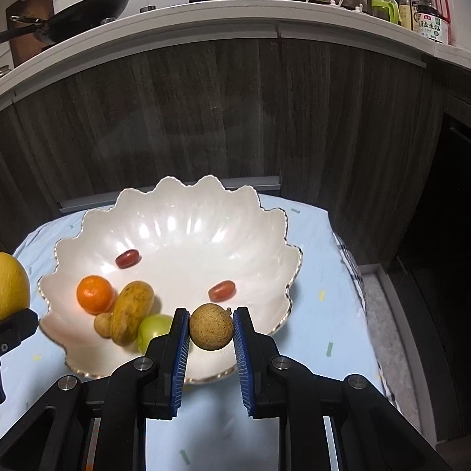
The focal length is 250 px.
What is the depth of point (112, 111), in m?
0.43
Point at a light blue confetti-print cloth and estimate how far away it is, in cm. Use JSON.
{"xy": [210, 452], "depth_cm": 16.5}
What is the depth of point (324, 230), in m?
0.32
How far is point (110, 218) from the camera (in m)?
0.33
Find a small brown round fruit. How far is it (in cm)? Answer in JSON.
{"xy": [210, 322], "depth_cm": 10.5}
